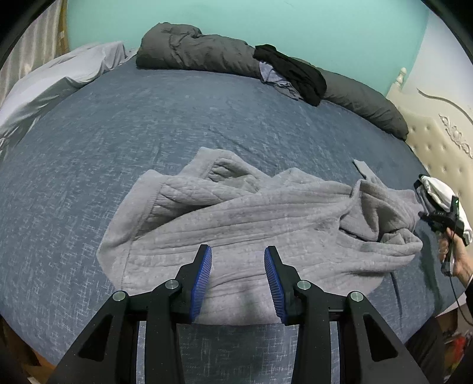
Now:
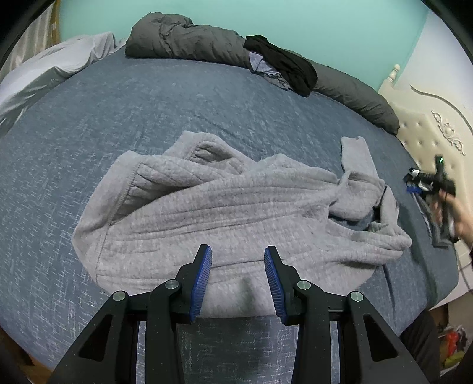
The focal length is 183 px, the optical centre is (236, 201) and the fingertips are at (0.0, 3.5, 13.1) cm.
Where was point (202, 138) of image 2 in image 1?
[219, 155]
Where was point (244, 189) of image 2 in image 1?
[261, 207]
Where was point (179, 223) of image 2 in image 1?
[200, 239]
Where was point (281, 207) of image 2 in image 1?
[295, 222]
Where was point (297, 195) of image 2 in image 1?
[310, 209]
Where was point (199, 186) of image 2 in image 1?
[219, 204]
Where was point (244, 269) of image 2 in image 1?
[261, 281]
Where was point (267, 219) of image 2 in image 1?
[282, 234]
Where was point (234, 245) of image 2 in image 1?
[252, 259]
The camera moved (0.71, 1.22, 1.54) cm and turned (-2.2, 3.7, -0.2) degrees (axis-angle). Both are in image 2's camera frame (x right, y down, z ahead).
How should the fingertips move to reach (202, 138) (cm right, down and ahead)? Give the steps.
Match in image 1: (219, 155)
Lens distortion: small
Without the rotation = (219, 155) rotated by (2.2, -3.7, 0.2) degrees = (207, 147)
Disparity in y = 147 - 138 = 9 px, too small to triangulate
Estimated depth ~ 26.6 cm
Right of the camera ~ -5.3 cm
Down from the camera ~ -9.7 cm
Offset = (right, down, depth) - fingertips = (-5.3, -9.7, 26.6) - (0.0, 3.5, 13.1) = (-5.3, -13.2, 13.5) cm
Between the fingers? no
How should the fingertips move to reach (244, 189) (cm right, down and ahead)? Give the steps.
Match in image 1: (261, 207)
Lens distortion: small
Without the rotation = (261, 207) rotated by (2.2, -3.7, 0.2) degrees = (249, 200)
Disparity in y = 200 - 189 = 11 px
Pixels from centre = 200 - 201 = -1 px
Depth = (focal length * move down - pixels from centre * move ahead) / disparity = (183 * 1.22 - (-1) * 1.54) / 11 = (223.26 - (-1.54)) / 11 = 224.8 / 11 = 20.4 cm
Right of the camera = (x - centre x) * depth / focal length = (244 - 236) * 20.4 / 183 = 0.9 cm
Down from the camera = (y - centre y) * depth / focal length = (189 - 201) * 20.4 / 183 = -1.3 cm
Offset = (right, down, depth) - fingertips = (0.9, -1.3, 20.4) - (0.0, 3.5, 13.1) = (0.9, -4.8, 7.3) cm
Between the fingers? no
